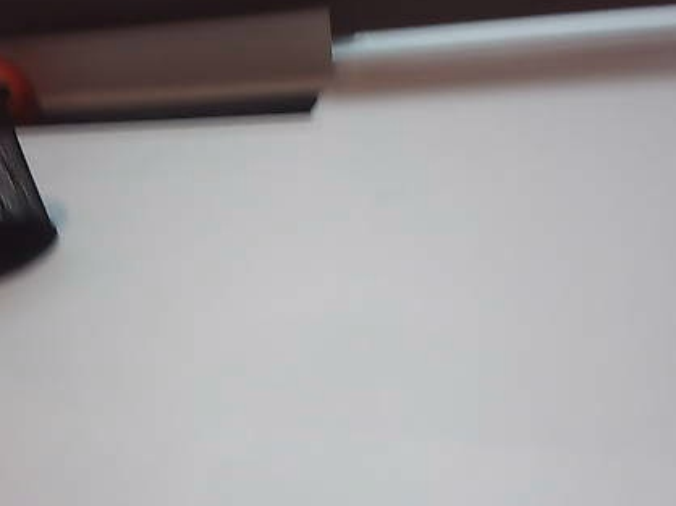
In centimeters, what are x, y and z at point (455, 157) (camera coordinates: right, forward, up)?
(7.9, 51.0, 6.4)

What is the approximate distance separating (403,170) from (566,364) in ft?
0.70

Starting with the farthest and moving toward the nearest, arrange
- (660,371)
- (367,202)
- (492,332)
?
(367,202), (492,332), (660,371)

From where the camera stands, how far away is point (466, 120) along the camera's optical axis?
21.97 inches

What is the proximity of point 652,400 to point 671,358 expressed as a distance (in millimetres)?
28

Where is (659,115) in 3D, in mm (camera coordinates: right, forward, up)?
(215, 523, 92)

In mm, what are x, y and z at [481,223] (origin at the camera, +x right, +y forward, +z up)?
(81, 431, 16)

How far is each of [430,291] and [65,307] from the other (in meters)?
0.21

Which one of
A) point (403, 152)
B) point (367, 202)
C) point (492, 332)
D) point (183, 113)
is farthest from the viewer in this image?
point (183, 113)

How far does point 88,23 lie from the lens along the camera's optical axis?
0.74m

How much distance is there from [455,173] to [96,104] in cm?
39.6

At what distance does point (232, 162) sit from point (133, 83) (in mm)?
235

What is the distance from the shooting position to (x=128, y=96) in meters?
0.72

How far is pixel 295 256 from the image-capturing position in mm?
426

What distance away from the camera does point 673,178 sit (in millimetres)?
447

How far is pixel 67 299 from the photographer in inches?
16.41

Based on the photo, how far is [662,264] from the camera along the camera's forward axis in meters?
0.38

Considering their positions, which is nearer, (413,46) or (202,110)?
(202,110)

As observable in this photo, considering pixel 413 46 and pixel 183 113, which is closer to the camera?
pixel 183 113

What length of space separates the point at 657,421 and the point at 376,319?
0.432 feet

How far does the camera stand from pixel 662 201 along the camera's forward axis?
1.402ft

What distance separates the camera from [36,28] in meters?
0.76

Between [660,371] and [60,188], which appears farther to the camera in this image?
[60,188]
